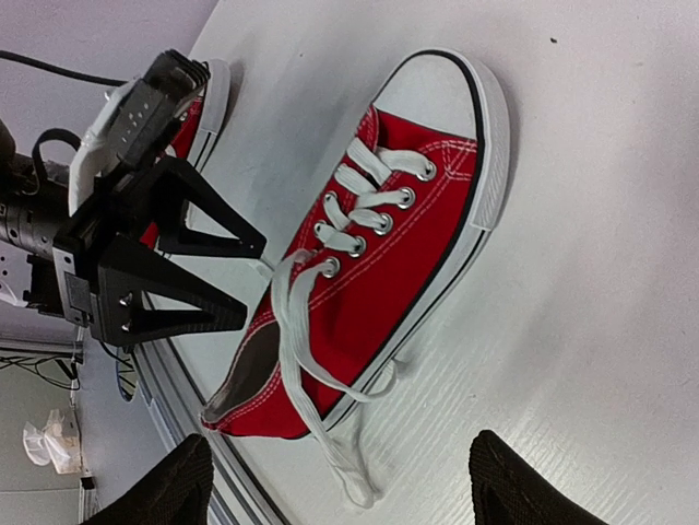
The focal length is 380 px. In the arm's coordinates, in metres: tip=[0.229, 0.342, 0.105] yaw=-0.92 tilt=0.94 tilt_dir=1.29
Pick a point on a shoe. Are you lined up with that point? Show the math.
Shoe: pixel (401, 219)
Where the gripper would land if lowered vertically: (478, 403)
Offset right in the picture ~ -0.015 m
Offset up in the picture ~ 0.087 m
Picture right, in the arm's axes = (cos(yaw), sin(yaw)) = (cos(-0.92), sin(-0.92)) = (0.606, -0.796)
Picture up, in the arm's axes = (-sin(yaw), cos(yaw)) = (0.796, 0.606)
Move = offset right * picture right + offset up * picture up = -0.015 * (0.606, -0.796) + 0.087 * (0.796, 0.606) = (0.060, 0.065) m
Goal = tip + move = (0.229, 0.342) + (0.060, 0.065) = (0.289, 0.407) m
Distance to move = sqrt(0.060**2 + 0.065**2) = 0.088 m
Lined up (within 0.02 m)? 0.088 >= 0.02, so no
